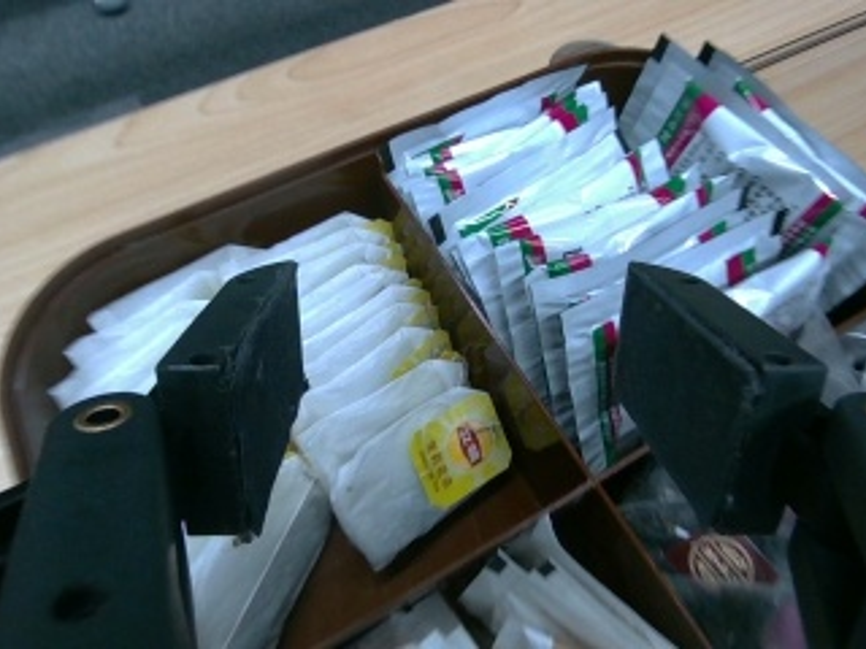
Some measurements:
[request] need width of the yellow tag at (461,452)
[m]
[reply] 0.031 m
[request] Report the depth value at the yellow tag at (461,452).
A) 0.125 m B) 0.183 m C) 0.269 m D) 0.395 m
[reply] B
